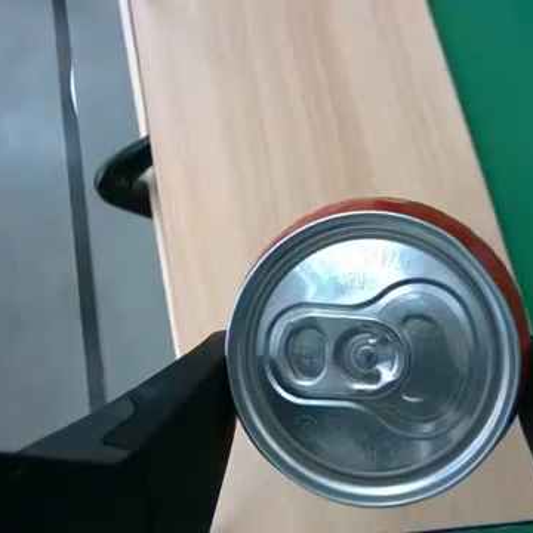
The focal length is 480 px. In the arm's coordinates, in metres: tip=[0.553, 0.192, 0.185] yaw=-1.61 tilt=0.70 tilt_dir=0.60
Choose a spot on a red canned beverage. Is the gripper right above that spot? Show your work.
Red canned beverage: pixel (372, 356)
Going straight down, the gripper lands at: (377, 354)
Offset right in the image ≈ 0.008 m
Offset up in the image ≈ -0.001 m
Image right, in the arm's axes = (cos(yaw), sin(yaw)) = (cos(-1.61), sin(-1.61)) = (-0.039, -0.999)
Image up, in the arm's axes = (-sin(yaw), cos(yaw)) = (0.999, -0.039)
Move = offset right × image right + offset up × image up = 0.008 × (-0.039, -0.999) + (-0.001) × (0.999, -0.039) = (-0.001, -0.008) m
Target = tip + move = (0.553, 0.192) + (-0.001, -0.008) = (0.552, 0.184) m
Distance to move = √((-0.001)² + (-0.008)²) = 0.008 m
Lined up (within 0.02 m)? 0.008 < 0.02, so yes
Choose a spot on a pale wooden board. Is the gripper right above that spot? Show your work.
Pale wooden board: pixel (285, 133)
Going straight down, the gripper lands at: (377, 354)
Offset right in the image ≈ -0.101 m
Offset up in the image ≈ 0.131 m
Image right, in the arm's axes = (cos(yaw), sin(yaw)) = (cos(-1.61), sin(-1.61)) = (-0.039, -0.999)
Image up, in the arm's axes = (-sin(yaw), cos(yaw)) = (0.999, -0.039)
Move = offset right × image right + offset up × image up = -0.101 × (-0.039, -0.999) + 0.131 × (0.999, -0.039) = (0.135, 0.096) m
Target = tip + move = (0.553, 0.192) + (0.135, 0.096) = (0.688, 0.288) m
Distance to move = √(0.135² + 0.096²) = 0.166 m
Lined up (within 0.02 m)? 0.166 ≥ 0.02, so no
